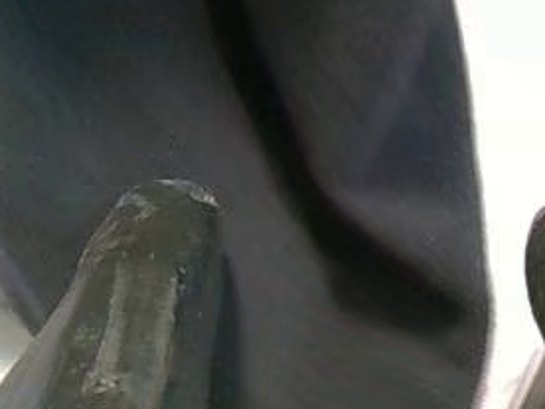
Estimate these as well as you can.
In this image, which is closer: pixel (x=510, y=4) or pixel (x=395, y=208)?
pixel (x=395, y=208)
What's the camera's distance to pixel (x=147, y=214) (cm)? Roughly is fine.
8 cm
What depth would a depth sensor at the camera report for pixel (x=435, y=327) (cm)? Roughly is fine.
13 cm
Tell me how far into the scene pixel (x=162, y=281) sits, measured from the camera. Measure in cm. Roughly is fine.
7 cm
